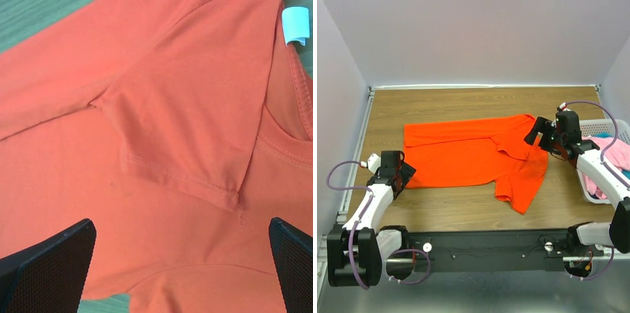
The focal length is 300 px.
the collar at x=305, y=141 along-axis distance ahead of gripper	4.0 inches
lateral correction for the collar at x=305, y=141	3.9 inches to the right
